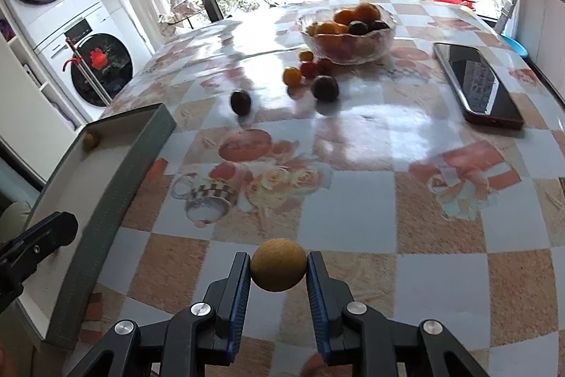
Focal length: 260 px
From the camera's perspective, is 'to the left of the phone' a wrong description of where the tan-yellow round fruit located at (x=279, y=265) is? Answer: no
Which is nearer the right edge of the frame, the phone or the tan-yellow round fruit located at (x=279, y=265)? Answer: the phone
Turn the image upside down: which of the tan-yellow round fruit located at (x=279, y=265) or the phone would now appear lower? Answer: the phone
With y measured upward from the image's bottom edge, is the y of the tan-yellow round fruit located at (x=279, y=265) greater than the y of the phone? Answer: no
